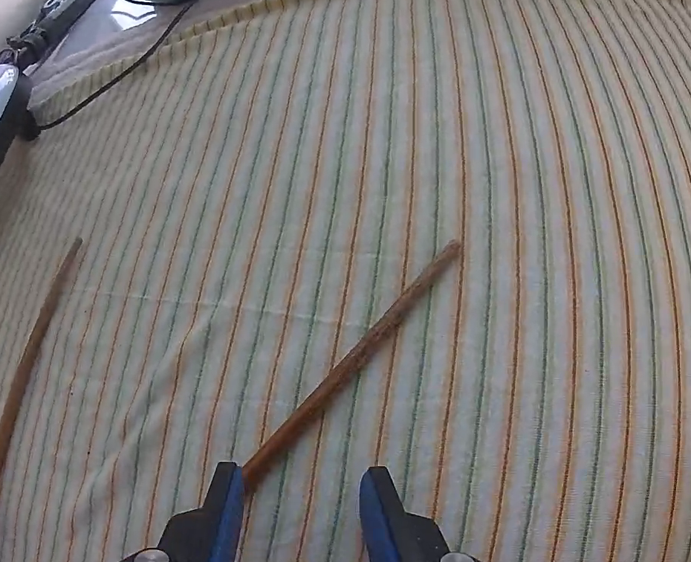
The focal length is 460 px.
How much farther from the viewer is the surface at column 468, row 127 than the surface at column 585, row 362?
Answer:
~4.6 cm
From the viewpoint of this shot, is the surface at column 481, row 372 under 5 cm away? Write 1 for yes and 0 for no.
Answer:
0
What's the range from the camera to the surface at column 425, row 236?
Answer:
~15.1 cm
